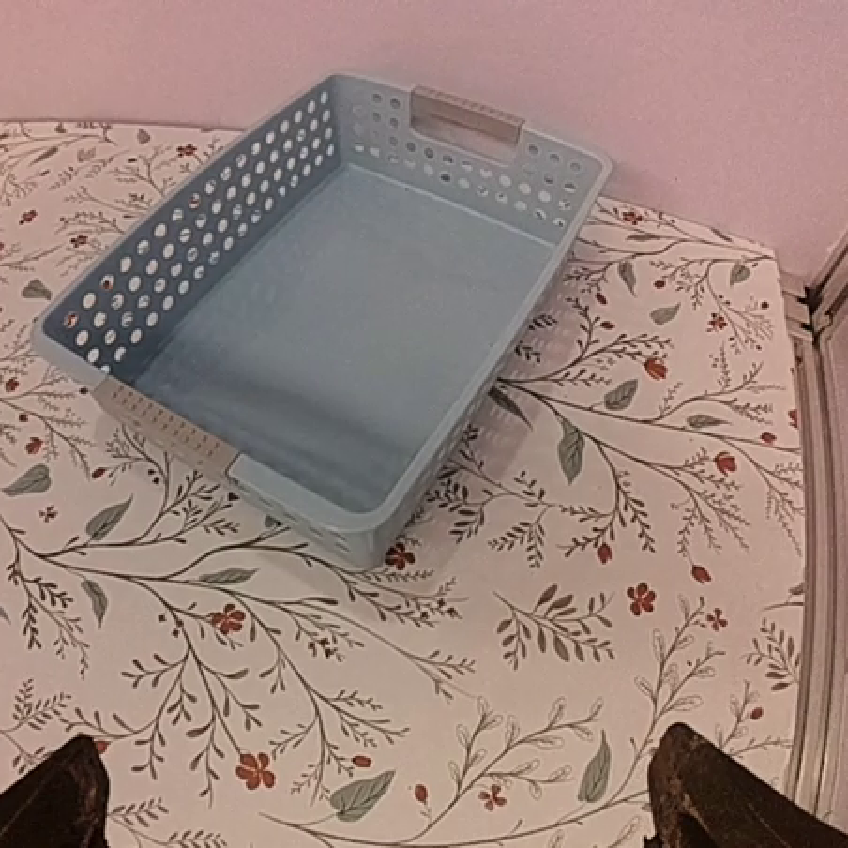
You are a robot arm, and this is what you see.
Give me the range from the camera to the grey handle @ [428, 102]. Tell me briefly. I'd estimate 0.384 m.
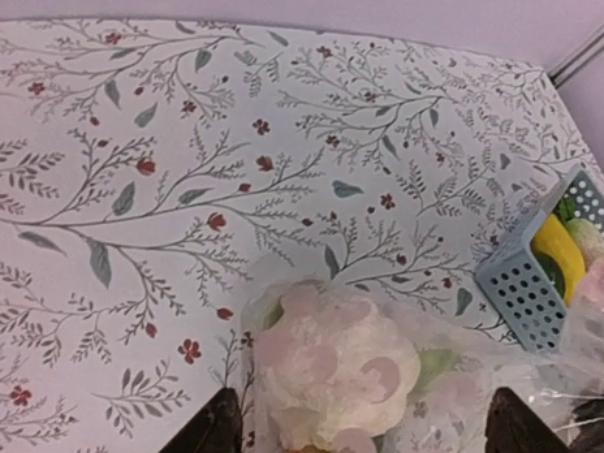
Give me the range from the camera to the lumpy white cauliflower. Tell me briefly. I'd estimate 0.234 m.
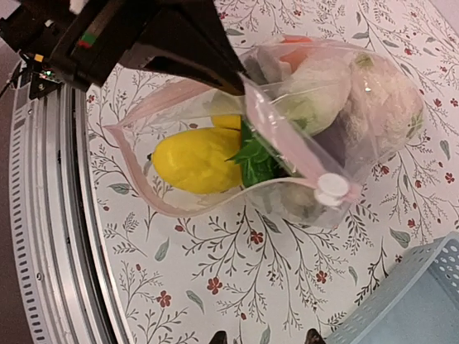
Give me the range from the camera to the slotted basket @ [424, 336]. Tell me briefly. I'd estimate 0.291 m.
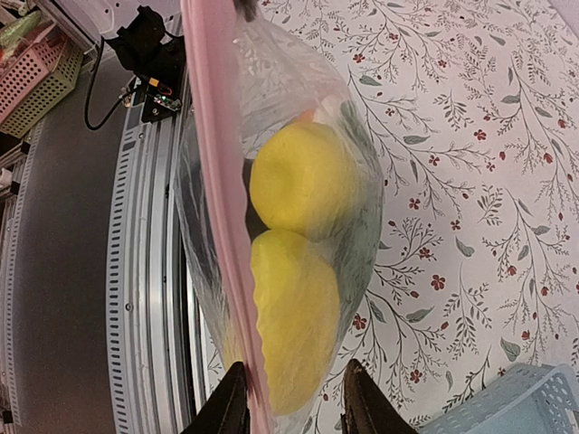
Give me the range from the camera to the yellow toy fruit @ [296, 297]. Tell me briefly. I'd estimate 0.141 m.
